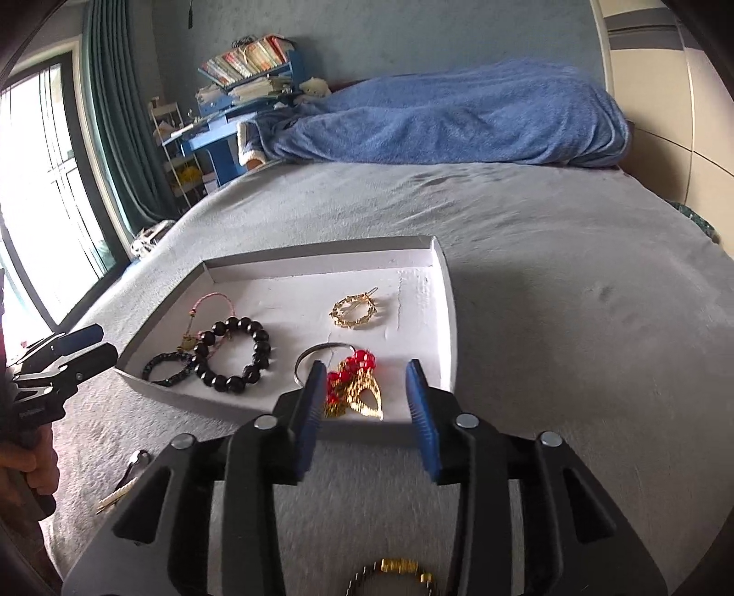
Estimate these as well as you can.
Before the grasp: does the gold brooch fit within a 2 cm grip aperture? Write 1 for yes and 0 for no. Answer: 0
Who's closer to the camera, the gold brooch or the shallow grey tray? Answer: the shallow grey tray
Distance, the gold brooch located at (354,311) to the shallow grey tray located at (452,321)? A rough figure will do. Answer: 10 cm
